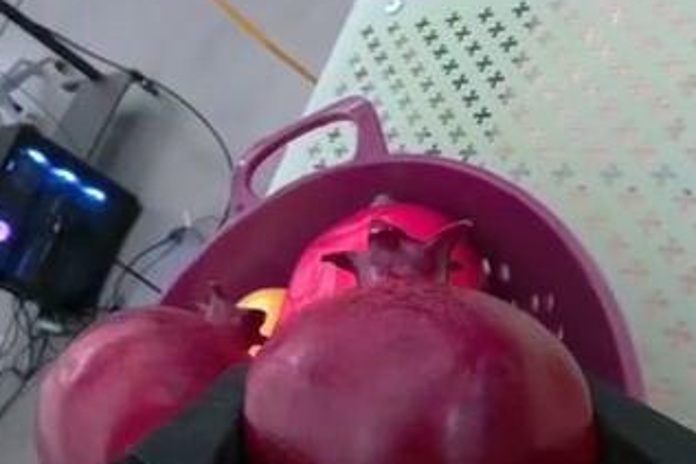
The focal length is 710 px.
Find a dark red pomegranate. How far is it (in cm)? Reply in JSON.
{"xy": [143, 361], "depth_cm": 12.4}
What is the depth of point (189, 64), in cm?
261.0
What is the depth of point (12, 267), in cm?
214.3
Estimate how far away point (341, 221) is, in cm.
17.6
